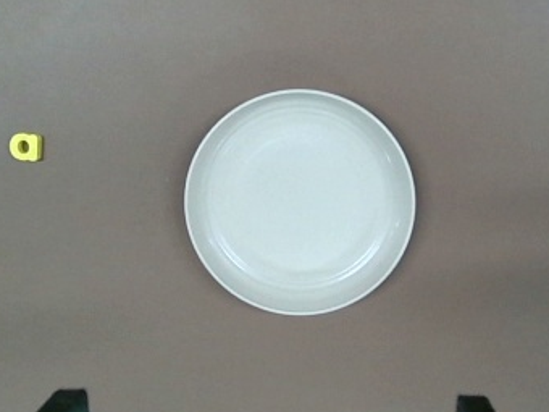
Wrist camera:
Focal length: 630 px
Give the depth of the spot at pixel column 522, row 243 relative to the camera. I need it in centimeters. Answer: 55.6 cm
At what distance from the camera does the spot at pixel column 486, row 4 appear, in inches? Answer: 20.2 in
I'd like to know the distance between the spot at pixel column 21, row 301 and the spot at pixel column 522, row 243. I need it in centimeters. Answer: 46.9 cm
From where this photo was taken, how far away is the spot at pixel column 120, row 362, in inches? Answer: 24.2 in
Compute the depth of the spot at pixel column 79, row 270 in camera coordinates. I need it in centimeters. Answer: 59.7 cm
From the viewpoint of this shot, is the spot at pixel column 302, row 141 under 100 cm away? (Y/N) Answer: Y
